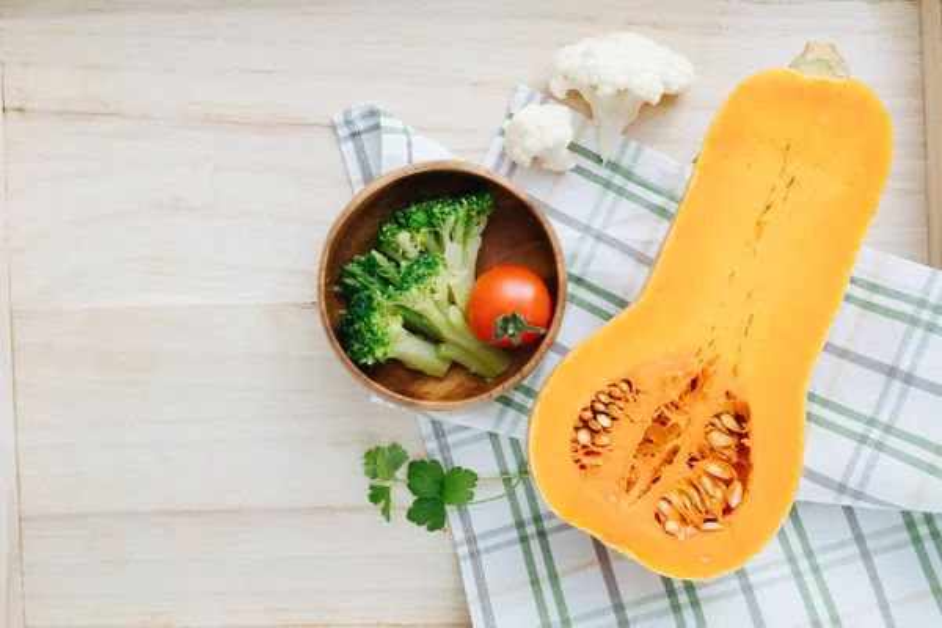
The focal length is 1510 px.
**What distance is there between the broccoli floret seen at 445,314 and the red cherry tomato seen at 509,306? Give it in m.**
About 0.037 m, straight-line.

**Estimate the distance between the camera and the halved butternut squash. Give it in m.**
0.653 m from the camera.

**Give me the range from the camera to the wooden bowl. Give it in m.**
Roughly 0.729 m.

**Is the gap between the camera and the red cherry tomato smaller than 0.4 m? (yes/no)**
no

